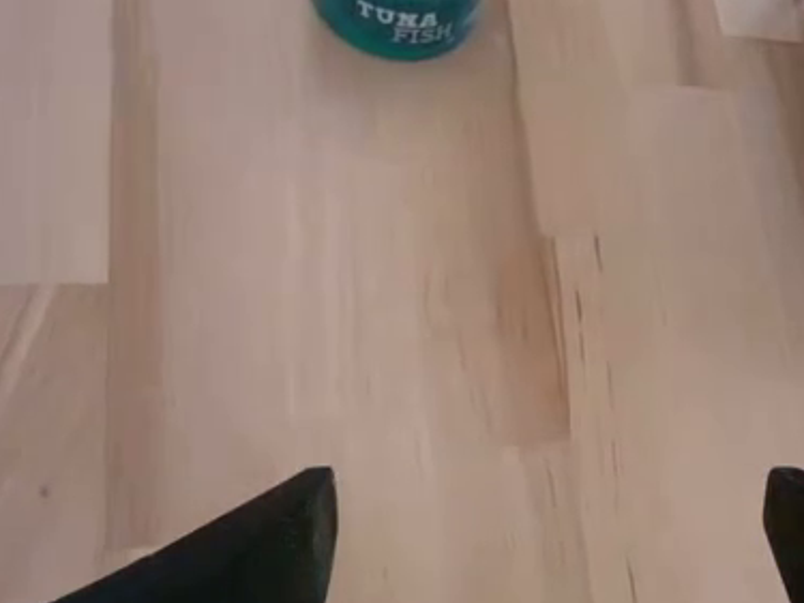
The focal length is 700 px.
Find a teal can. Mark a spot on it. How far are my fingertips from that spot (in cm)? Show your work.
Where the fingertips would meet: at (564, 491), depth ≈ 10.9 cm
Teal can: at (404, 22), depth ≈ 23.5 cm
Forward = object depth - fingertip depth = 23.5 - 10.9 = 12.6 cm
Right of the fingertips ≈ -4.2 cm
Down from the fingertips ≈ -13.7 cm
Total distance = sqrt(forward^2 + right^2 + down^2) = sqrt(12.6^2 + (-4.2)^2 + (-13.7)^2) = 19.1 cm
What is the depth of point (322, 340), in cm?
22.0
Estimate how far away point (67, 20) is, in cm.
22.7
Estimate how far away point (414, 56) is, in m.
0.25
